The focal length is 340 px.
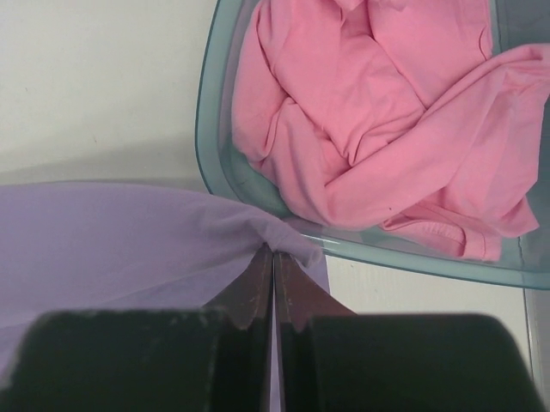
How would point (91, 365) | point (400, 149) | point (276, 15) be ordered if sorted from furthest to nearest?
point (400, 149) > point (276, 15) > point (91, 365)

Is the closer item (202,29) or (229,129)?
(229,129)

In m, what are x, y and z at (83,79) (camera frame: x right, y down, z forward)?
(-0.178, -0.122, 0.295)

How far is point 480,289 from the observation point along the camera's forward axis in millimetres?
346

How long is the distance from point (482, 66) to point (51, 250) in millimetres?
428

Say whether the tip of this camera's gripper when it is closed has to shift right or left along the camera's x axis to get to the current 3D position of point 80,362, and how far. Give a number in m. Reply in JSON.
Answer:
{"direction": "left", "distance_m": 0.016}

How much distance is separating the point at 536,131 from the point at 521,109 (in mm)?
26

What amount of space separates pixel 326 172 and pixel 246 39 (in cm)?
12.9

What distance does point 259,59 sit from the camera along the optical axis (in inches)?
10.44

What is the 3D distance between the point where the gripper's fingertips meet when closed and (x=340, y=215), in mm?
141

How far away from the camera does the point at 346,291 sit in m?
0.32

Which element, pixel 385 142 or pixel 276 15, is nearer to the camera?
pixel 276 15

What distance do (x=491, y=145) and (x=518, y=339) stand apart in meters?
0.21

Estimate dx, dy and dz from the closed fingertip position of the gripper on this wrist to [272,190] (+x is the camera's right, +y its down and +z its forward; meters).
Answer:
(-0.004, -0.038, 0.158)

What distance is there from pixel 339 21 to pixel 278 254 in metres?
0.24

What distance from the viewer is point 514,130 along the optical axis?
0.31 metres

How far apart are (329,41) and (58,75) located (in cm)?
24.4

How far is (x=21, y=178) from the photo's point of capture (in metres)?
0.28

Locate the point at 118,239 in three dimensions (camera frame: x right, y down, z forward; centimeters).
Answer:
(-13.3, 2.2, 27.0)

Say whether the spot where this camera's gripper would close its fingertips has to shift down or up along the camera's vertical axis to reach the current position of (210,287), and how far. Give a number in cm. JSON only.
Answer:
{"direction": "down", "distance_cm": 4.2}

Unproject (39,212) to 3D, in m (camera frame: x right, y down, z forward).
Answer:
(-0.200, 0.000, 0.270)

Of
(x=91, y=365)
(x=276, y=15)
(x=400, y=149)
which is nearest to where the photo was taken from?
(x=91, y=365)

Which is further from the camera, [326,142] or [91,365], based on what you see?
[326,142]

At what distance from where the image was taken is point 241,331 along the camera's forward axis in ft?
0.13

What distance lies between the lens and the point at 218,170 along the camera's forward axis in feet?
0.78

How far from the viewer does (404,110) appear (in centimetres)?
30.2

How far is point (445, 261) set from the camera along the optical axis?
0.26 m
